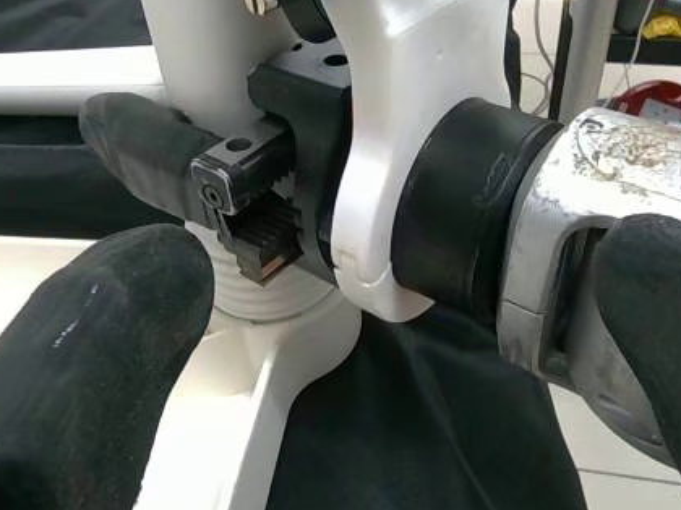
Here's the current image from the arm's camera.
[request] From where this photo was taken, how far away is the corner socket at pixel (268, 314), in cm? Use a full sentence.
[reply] The distance between the lens and the corner socket at pixel (268, 314) is 22.2 centimeters.
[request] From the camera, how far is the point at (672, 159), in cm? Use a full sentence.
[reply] Measured from the camera, the point at (672, 159) is 12.3 centimeters away.
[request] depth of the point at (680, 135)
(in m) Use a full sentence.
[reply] The distance between the lens and the point at (680, 135) is 0.128 meters.
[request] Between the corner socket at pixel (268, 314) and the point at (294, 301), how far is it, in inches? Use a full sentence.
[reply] The 3D distance between the point at (294, 301) and the corner socket at pixel (268, 314) comes to 0.4 inches.
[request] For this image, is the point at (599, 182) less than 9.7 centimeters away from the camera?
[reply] no
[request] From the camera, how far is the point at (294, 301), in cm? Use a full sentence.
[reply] In camera coordinates, the point at (294, 301) has a depth of 22.2 centimeters.
